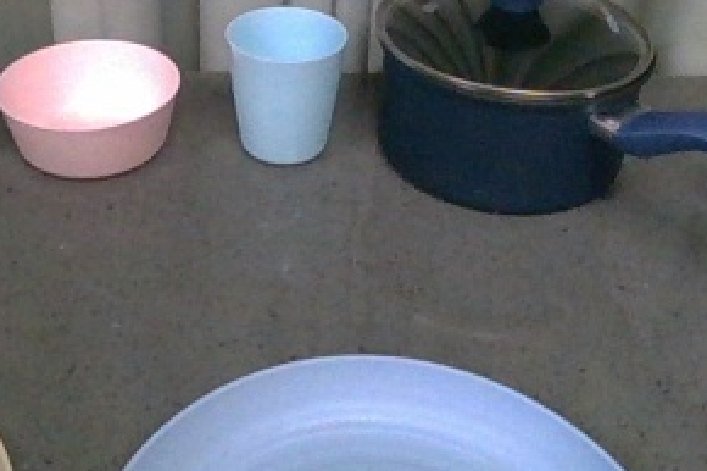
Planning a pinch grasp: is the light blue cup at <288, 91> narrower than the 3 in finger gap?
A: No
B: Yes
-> B
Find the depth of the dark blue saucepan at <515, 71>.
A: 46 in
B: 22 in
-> B
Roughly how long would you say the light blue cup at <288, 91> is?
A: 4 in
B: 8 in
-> A
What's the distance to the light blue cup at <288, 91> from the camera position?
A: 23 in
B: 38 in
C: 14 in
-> A
